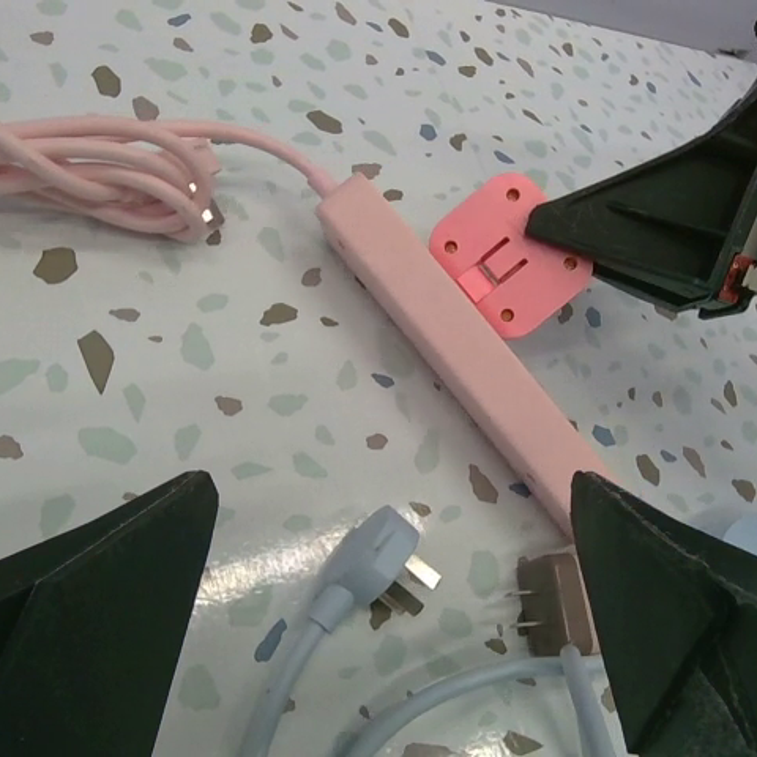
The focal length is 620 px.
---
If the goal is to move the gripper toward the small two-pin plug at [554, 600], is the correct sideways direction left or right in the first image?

right

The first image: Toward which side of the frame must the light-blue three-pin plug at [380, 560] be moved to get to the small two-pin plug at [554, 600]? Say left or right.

right

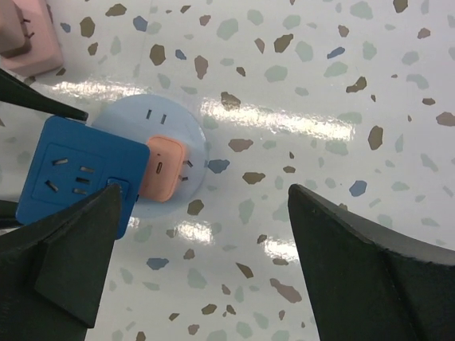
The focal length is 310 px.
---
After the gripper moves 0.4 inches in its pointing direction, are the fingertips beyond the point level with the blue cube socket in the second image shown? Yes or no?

no

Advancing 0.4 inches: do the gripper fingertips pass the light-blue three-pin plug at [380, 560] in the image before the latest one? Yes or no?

no

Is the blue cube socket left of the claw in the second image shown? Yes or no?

yes

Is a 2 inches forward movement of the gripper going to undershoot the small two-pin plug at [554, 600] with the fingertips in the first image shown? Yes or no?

no

